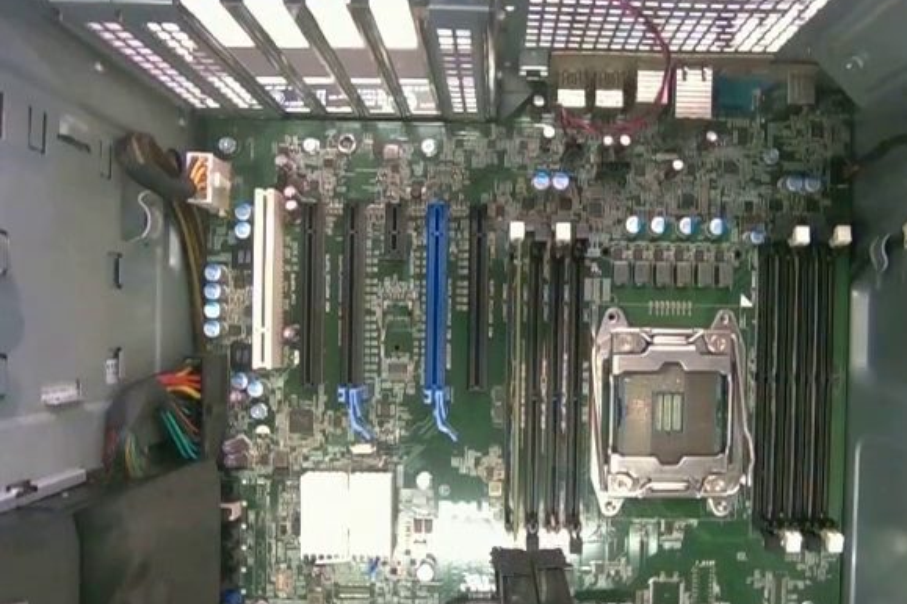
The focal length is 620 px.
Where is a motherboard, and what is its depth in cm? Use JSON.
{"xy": [520, 334], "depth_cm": 30.7}
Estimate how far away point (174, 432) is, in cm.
27.3
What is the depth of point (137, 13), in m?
0.205
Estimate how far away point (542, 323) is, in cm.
30.8
